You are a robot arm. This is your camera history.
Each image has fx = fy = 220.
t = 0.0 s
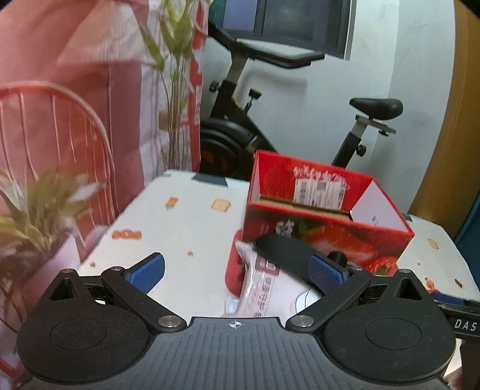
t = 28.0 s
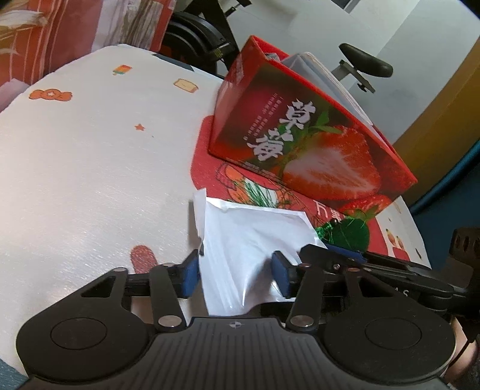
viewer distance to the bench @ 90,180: 6 inches
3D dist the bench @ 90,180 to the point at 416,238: 31 inches
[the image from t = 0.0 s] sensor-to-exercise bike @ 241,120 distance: 36 inches
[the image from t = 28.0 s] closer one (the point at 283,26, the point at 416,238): the point at 416,238
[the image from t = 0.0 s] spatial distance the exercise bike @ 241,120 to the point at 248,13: 30 inches
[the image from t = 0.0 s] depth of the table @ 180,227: 18 inches
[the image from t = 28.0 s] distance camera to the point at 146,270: 6 inches
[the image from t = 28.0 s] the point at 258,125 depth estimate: 9 inches
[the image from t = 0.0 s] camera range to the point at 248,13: 38 inches
